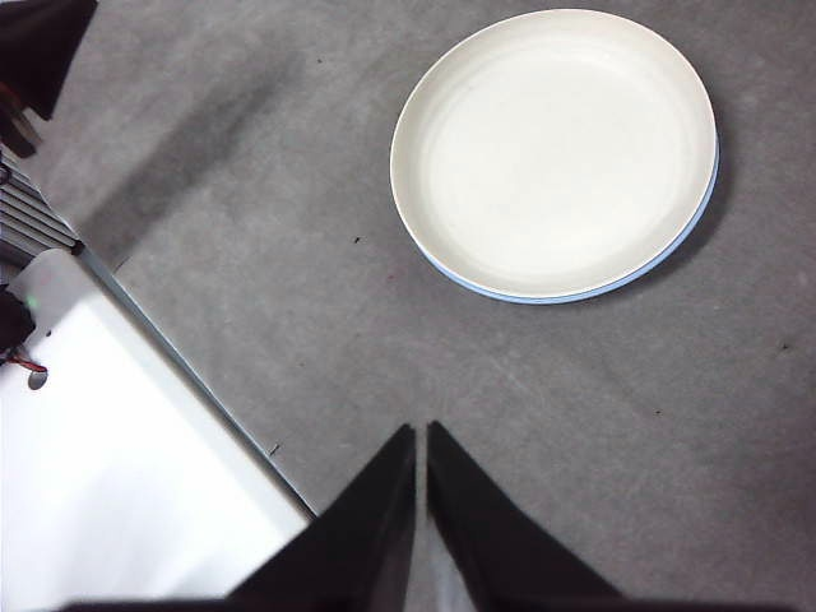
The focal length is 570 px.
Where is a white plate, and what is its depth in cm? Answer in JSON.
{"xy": [555, 153], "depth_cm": 39.0}
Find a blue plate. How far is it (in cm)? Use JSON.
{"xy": [580, 292], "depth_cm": 33.7}
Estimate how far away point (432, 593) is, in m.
0.325
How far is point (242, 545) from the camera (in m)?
0.362
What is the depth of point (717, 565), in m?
0.291
